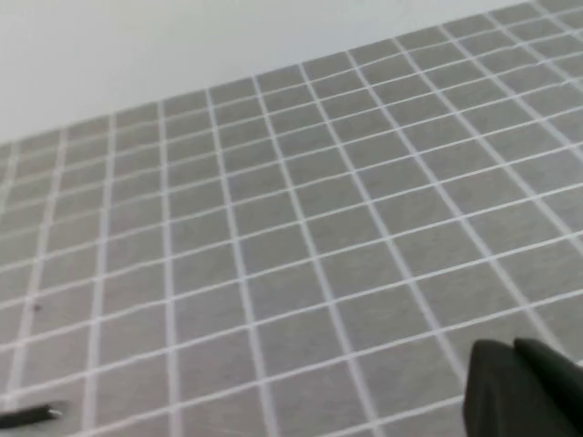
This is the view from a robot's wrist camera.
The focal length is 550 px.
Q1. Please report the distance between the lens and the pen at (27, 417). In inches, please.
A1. That's 11.5 inches.

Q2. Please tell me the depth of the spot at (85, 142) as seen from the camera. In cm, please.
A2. The spot at (85, 142) sits about 54.6 centimetres away.

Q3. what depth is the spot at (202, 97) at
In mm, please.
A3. Around 561 millimetres.

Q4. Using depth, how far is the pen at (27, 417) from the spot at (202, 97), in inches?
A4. 14.1 inches or so.

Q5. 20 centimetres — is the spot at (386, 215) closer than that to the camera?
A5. no

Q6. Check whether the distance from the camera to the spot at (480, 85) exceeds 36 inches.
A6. no

